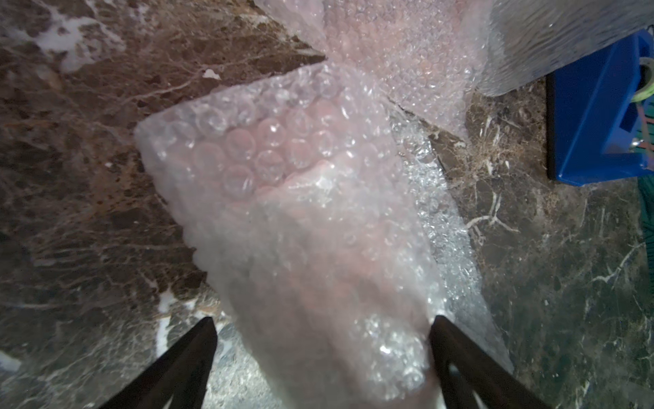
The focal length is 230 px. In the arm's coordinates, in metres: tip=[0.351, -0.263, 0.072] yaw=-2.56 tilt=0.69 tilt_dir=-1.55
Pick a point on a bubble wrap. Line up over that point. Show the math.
Bubble wrap: pixel (419, 41)
Spot straight below the gripper: (286, 292)
Offset right in the image ≈ 0.109 m
Offset up in the image ≈ 0.183 m
Image right, in the arm's axes = (cos(yaw), sin(yaw)) = (cos(-2.56), sin(-2.56)) = (-0.836, -0.549)
Image up, in the arm's axes = (-sin(yaw), cos(yaw)) = (0.549, -0.836)
Move = offset right * image right + offset up * image up = 0.109 * (-0.836, -0.549) + 0.183 * (0.549, -0.836) = (0.009, -0.213) m
Goal = tip + move = (0.351, -0.263) + (0.009, -0.213) = (0.360, -0.476) m
Distance to move = sqrt(0.009^2 + (-0.213)^2) = 0.213 m
Lined up already (within 0.02 m)? 0.213 >= 0.02, so no
